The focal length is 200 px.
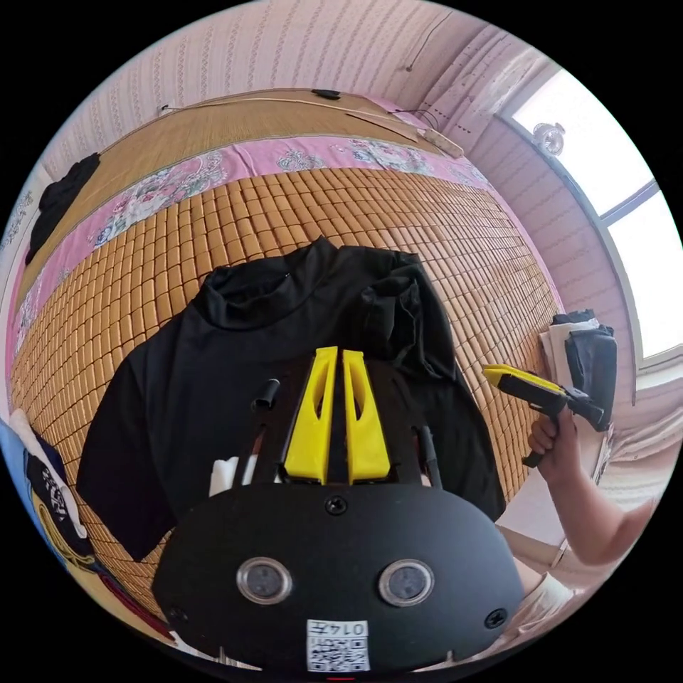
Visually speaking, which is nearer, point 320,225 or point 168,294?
point 168,294

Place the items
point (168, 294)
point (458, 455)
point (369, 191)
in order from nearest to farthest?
point (168, 294), point (458, 455), point (369, 191)

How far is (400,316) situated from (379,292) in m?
0.052

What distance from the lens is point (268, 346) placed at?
0.265 meters

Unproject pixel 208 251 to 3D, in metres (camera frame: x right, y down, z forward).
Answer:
(-0.222, -0.159, 0.261)

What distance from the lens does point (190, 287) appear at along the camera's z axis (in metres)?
0.242

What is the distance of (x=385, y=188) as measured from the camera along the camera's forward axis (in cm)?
40.7

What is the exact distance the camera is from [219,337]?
0.245m

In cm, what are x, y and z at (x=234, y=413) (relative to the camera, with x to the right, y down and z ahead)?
(-14.7, 8.5, 23.6)

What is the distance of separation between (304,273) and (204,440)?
0.915ft

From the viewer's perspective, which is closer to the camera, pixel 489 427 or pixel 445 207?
pixel 489 427

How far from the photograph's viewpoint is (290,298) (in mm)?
278

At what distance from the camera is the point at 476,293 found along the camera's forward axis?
0.407m

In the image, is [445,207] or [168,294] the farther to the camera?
[445,207]

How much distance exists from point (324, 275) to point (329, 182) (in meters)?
0.270

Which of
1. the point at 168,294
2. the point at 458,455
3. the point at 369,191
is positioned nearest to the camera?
the point at 168,294

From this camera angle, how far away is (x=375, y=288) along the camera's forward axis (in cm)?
31.5

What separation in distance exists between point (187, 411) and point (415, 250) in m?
0.489

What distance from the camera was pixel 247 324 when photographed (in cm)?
25.9

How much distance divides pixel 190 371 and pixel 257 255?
0.658 ft

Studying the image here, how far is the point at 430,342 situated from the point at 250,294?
11.74 inches

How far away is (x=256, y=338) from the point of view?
0.859 ft

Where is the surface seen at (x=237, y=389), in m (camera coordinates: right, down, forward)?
(-0.143, 0.054, 0.243)
